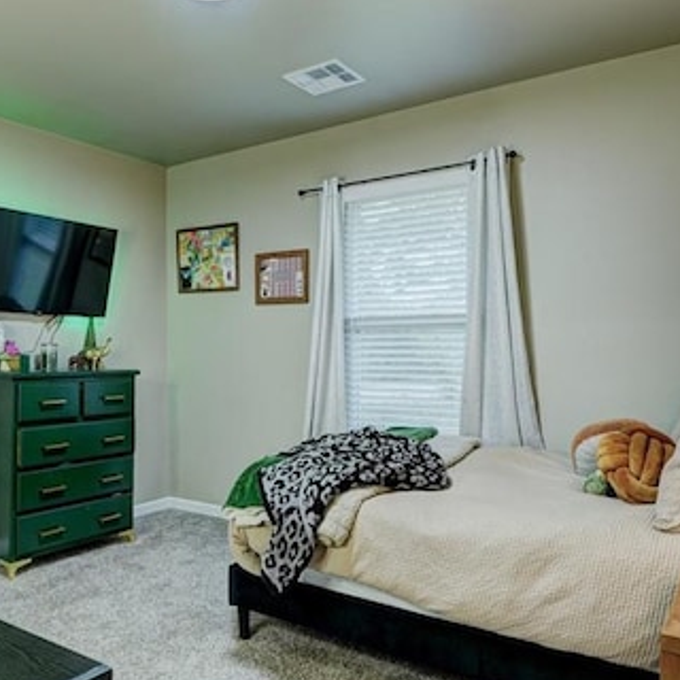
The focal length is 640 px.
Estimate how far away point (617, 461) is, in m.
2.135
